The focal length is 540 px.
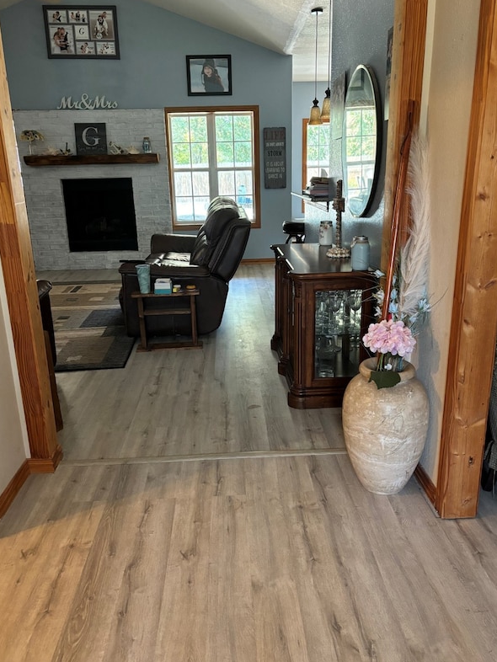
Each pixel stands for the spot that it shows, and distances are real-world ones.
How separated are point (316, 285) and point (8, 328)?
1554 mm

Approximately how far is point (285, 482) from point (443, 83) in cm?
177

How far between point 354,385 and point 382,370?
0.16m

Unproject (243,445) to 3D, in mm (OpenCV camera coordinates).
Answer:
(-23, 589, 2751)

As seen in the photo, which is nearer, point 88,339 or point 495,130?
point 495,130

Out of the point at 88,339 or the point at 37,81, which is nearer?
the point at 88,339

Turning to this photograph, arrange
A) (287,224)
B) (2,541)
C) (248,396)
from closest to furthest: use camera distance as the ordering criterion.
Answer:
(2,541)
(248,396)
(287,224)

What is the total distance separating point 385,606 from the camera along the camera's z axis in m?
1.75

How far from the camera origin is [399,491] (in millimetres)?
2330

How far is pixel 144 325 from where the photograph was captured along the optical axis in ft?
13.9

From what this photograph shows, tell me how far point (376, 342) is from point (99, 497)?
4.49 ft

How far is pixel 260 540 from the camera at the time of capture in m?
2.07

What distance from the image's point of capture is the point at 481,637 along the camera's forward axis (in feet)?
5.32

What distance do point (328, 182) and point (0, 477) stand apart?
10.1 feet

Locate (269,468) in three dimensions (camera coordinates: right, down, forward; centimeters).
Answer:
(10, 65, 254)

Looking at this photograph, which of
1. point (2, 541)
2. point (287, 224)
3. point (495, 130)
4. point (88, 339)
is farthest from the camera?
point (287, 224)

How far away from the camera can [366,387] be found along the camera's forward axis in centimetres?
222

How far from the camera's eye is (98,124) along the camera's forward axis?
7095mm

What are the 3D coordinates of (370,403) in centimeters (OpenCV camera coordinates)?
(50, 29, 218)

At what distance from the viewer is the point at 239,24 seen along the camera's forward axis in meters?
6.21

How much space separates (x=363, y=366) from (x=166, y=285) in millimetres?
2218

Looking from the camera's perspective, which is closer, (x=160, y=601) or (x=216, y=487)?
(x=160, y=601)

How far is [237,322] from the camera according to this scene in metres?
4.95
